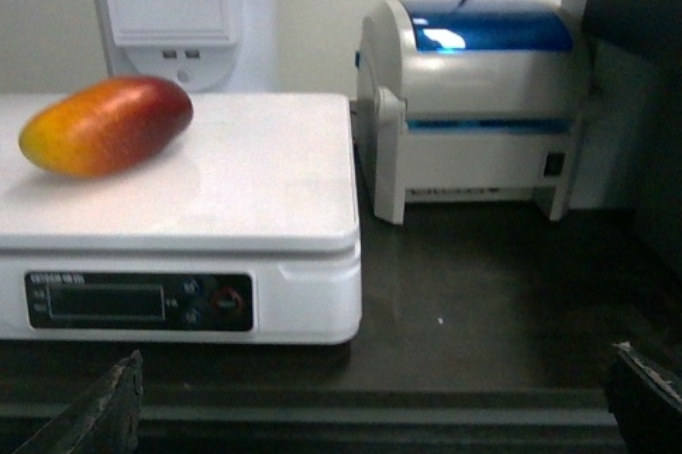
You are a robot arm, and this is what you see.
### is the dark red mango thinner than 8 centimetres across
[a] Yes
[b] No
[a]

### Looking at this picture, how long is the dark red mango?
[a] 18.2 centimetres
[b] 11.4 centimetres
[b]

